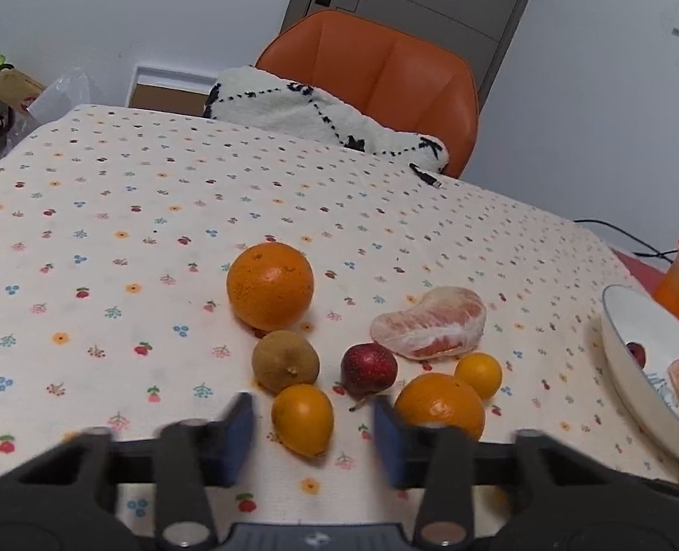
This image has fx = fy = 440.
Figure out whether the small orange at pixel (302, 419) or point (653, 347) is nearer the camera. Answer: Should be the small orange at pixel (302, 419).
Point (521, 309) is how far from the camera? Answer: Estimated at 31.2 centimeters.
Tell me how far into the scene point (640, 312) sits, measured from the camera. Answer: Point (640, 312) sits about 34.0 centimeters away.
